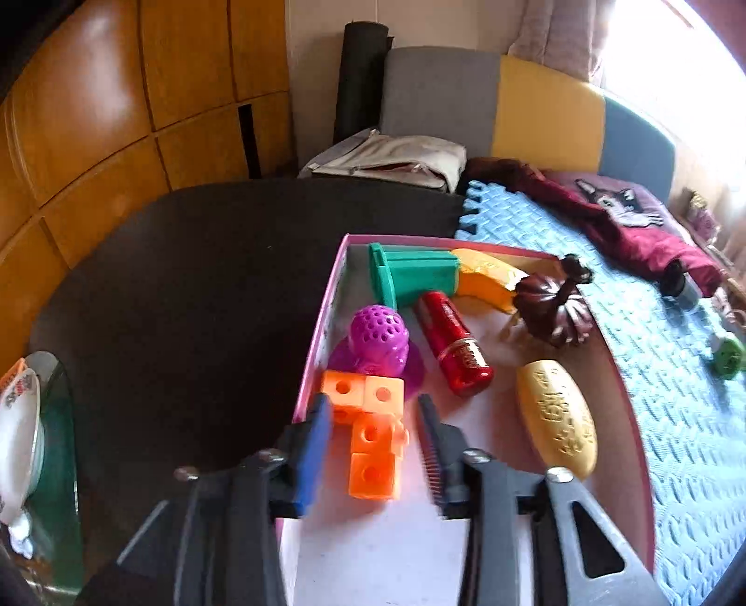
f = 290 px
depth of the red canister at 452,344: 154 mm
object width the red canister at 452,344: 24 mm
